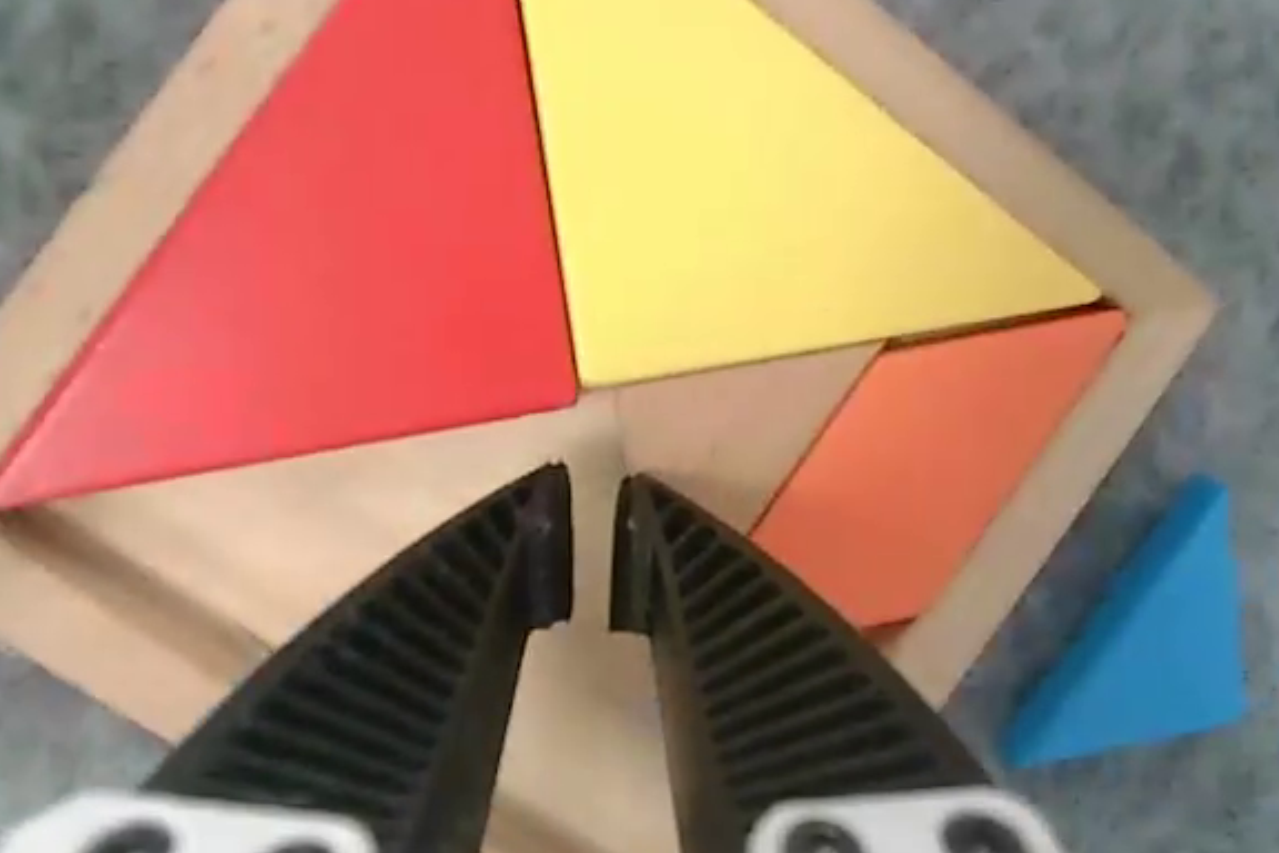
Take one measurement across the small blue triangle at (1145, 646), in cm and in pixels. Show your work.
Real size ≈ 2.4 cm
Endpoints: (1093, 608), (1238, 715)
Apparent size = √((1238 - 1093)² + (715 - 608)²) = 180 px
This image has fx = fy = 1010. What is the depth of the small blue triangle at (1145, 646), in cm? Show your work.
Distance = focal length · real size / apparent size = 1010 · 2.4 / 180 = 13.5 cm
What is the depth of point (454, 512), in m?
0.13
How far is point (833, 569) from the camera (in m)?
0.13
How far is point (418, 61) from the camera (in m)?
0.12
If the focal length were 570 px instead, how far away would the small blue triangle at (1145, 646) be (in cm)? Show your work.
Distance = focal length · real size / apparent size = 570 · 2.4 / 180 = 7.6 cm
